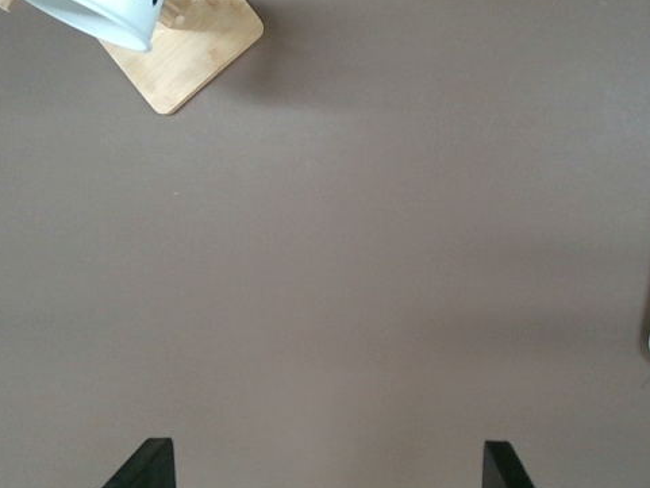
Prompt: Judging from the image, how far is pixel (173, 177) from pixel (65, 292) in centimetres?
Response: ~20.8 centimeters

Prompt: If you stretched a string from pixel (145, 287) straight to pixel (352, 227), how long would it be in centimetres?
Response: ~27.1 centimeters

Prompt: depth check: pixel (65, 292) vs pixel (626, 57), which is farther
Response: pixel (65, 292)

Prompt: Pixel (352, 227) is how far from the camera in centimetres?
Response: ~63.2 centimeters

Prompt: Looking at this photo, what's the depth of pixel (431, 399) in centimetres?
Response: ~65.0 centimeters

